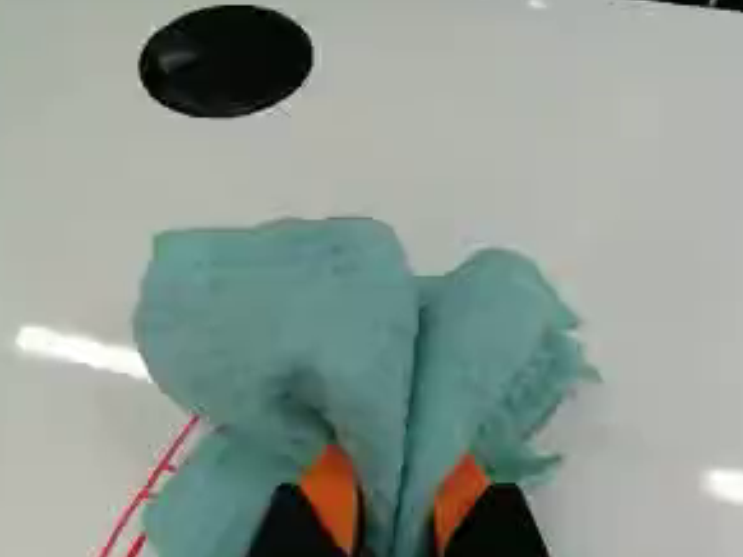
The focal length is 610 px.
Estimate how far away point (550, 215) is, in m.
0.261
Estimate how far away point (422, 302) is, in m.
0.165
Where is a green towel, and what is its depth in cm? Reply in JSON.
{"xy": [297, 330], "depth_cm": 15.3}
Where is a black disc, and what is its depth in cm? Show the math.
Pixel: (228, 60)
Opposite edges: (141, 61), (312, 61)
Size in the image = 312 - 141 = 171 px
True size ≈ 8.5 cm
Depth = focal length · true size / size in the image = 610 · 8.5 / 171 = 30.3 cm
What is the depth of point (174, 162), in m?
0.269
